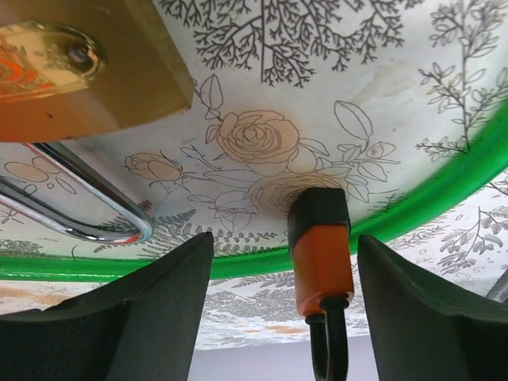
Exercise: find the lateral displacement from the fingertips to the brass padlock. [mm] A rough figure will do.
39 to the left

